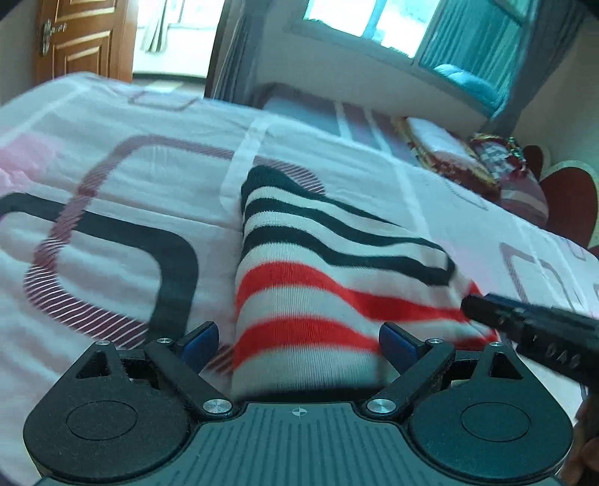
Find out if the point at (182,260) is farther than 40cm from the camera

no

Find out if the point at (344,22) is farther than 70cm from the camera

yes

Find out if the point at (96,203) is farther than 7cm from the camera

yes

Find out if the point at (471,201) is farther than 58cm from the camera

no

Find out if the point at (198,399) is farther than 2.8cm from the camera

yes

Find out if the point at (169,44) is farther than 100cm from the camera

yes

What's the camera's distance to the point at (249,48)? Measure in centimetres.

~123.1cm

